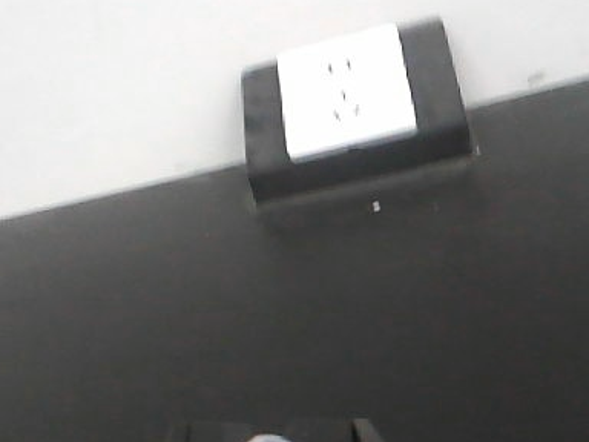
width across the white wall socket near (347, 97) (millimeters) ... 85
